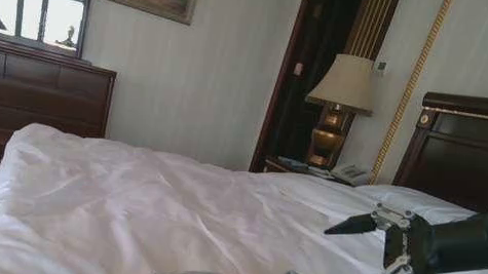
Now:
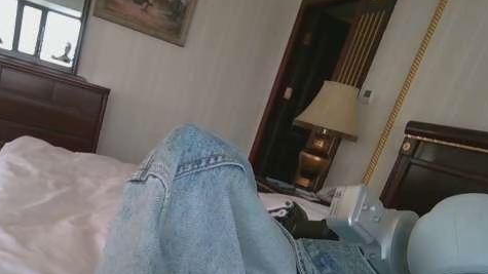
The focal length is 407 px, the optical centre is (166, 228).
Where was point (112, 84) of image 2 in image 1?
[118, 67]
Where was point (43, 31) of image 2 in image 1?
[45, 15]
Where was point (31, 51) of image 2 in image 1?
[34, 37]
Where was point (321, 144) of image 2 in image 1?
[334, 120]
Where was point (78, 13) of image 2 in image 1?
out of view
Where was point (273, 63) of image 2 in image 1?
[282, 38]
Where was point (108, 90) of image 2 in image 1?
[114, 73]
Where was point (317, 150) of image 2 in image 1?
[331, 126]
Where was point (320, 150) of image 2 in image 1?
[333, 126]
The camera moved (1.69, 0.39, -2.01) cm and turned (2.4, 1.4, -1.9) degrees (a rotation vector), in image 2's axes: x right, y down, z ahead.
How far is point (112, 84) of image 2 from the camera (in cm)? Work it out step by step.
Match in image 1: (118, 67)
Lens distortion: small
Without the rotation = (118, 67) rotated by (-2.4, -1.4, 1.9) degrees = (114, 84)
Shift in x = 114 - 112 = 2 px, too small to triangulate
Depth by eye ≈ 344.7 cm
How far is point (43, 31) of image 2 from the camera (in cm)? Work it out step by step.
Match in image 1: (45, 15)
Lens distortion: small
Without the rotation = (45, 15) rotated by (-2.4, -1.4, 1.9) degrees = (44, 31)
Shift in x = 44 - 43 = 1 px, too small to triangulate
Depth by eye ≈ 315.7 cm
